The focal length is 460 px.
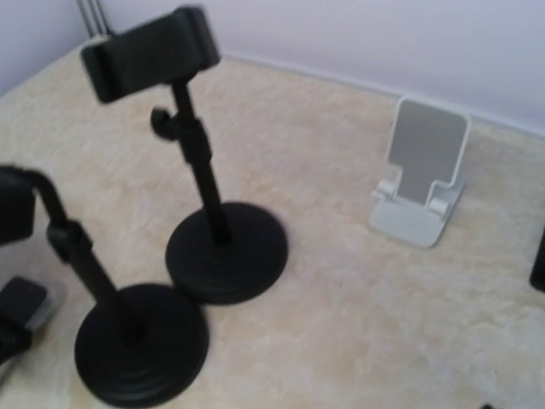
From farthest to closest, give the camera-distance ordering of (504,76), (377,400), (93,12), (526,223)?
(93,12)
(504,76)
(526,223)
(377,400)

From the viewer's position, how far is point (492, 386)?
307 mm

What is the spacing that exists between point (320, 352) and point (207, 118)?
349 mm

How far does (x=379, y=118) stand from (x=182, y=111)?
0.309 metres

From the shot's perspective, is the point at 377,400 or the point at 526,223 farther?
the point at 526,223

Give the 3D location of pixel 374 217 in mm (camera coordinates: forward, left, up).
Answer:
(427, -96, -12)

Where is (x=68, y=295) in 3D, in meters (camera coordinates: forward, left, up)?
(0.404, 0.191, -0.085)

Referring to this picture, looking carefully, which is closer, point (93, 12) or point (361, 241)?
point (361, 241)

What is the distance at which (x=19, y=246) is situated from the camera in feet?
1.494

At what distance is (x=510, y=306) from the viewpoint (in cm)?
35.1

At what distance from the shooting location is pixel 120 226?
18.10 inches

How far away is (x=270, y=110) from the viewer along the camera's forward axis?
1.897ft

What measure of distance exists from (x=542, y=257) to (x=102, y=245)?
419 millimetres

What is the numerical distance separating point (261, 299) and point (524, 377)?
21.9cm

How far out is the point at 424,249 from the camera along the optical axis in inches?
15.80

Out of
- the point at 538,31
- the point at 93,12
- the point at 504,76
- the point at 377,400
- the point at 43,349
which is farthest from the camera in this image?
the point at 93,12

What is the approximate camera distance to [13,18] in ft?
2.370

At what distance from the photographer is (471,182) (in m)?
0.453

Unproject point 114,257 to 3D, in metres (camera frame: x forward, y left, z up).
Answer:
(0.432, 0.154, -0.052)

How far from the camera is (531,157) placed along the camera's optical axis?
18.47 inches

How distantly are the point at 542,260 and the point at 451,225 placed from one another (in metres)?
0.089

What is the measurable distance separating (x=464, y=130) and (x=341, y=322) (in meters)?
0.185

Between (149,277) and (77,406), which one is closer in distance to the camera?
(77,406)
